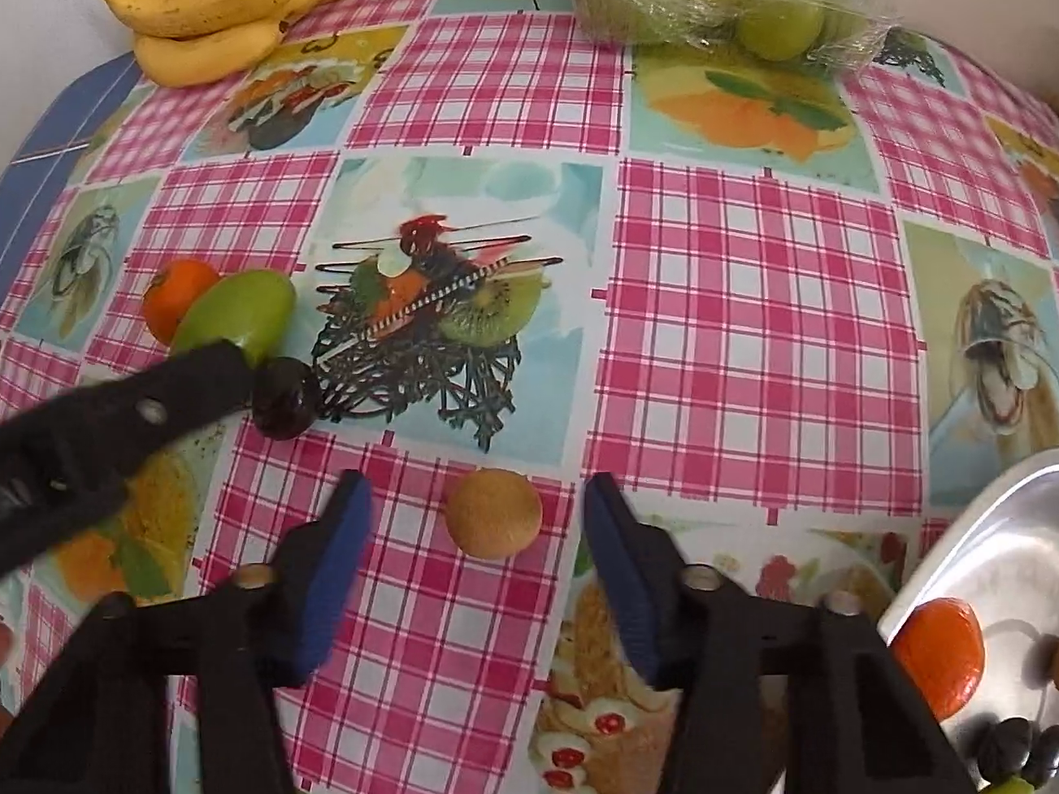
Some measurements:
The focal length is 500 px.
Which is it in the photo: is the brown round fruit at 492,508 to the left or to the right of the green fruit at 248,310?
right
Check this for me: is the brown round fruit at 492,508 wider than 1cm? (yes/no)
Yes
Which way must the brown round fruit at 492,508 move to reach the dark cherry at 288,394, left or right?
left
